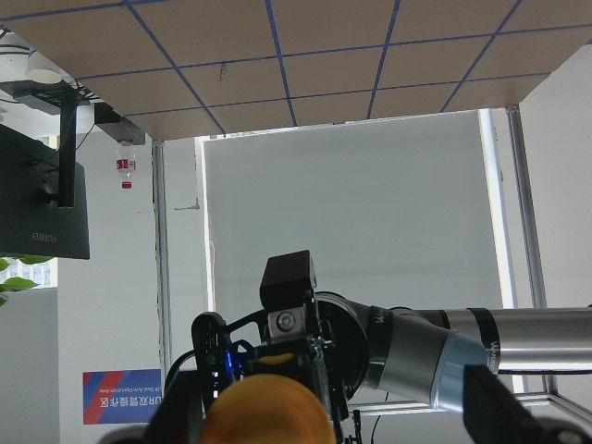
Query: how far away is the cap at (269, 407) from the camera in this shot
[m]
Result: Roughly 0.140 meters
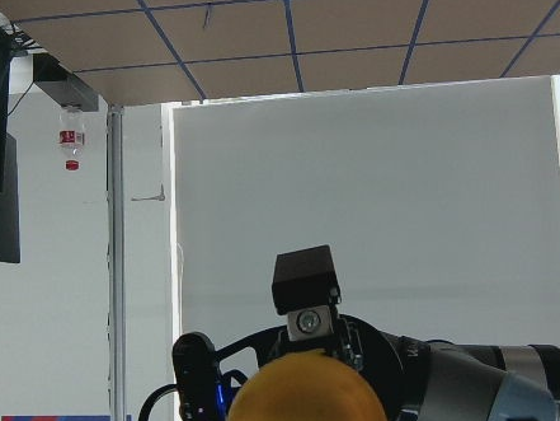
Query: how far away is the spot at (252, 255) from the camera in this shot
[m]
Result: Roughly 2.546 meters
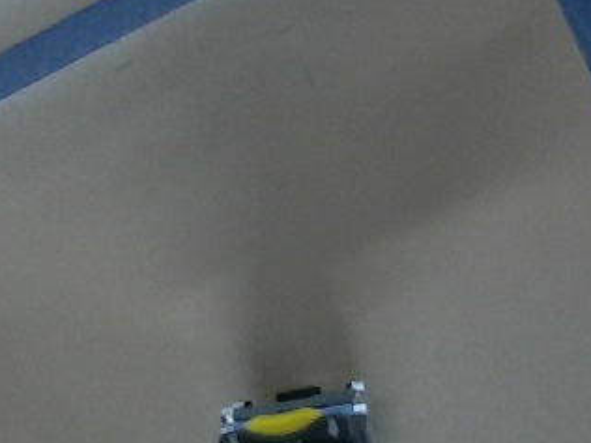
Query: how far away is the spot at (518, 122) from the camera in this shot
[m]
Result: Roughly 0.205 meters
